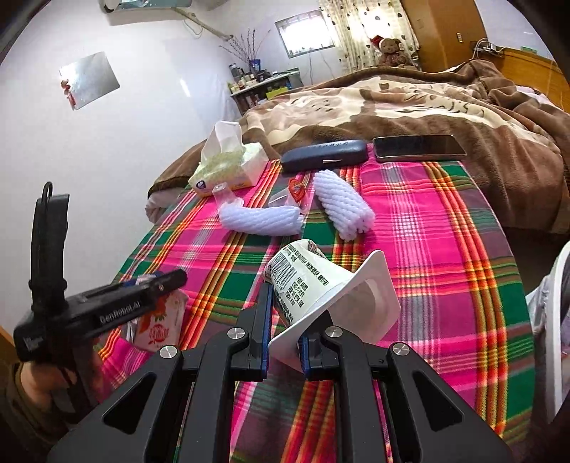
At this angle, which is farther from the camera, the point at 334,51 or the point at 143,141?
the point at 334,51

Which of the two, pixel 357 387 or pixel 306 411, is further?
pixel 306 411

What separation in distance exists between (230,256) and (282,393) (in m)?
0.169

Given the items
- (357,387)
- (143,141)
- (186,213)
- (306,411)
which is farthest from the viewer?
(143,141)

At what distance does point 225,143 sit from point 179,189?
36.6cm

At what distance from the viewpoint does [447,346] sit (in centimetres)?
10.4

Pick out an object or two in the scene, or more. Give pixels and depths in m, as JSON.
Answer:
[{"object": "white yogurt cup", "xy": [310, 281], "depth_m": 0.096}, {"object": "brown blanket", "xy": [427, 103], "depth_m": 0.561}, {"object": "phone", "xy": [419, 147], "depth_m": 0.271}, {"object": "red label", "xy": [297, 190], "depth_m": 0.258}]

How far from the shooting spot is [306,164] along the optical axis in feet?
1.108

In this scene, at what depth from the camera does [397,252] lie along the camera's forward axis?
0.178 meters

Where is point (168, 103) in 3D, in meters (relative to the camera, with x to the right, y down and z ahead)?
(-0.878, -1.054, 1.346)

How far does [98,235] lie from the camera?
951 mm

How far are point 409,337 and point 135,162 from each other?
157.7 cm

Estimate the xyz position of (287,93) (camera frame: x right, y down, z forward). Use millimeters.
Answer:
(67, -1140, 1478)

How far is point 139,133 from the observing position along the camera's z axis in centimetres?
115.8

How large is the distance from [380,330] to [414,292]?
6.5 centimetres

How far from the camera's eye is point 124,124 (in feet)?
3.414

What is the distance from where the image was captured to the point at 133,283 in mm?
188

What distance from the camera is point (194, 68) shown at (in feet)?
4.971
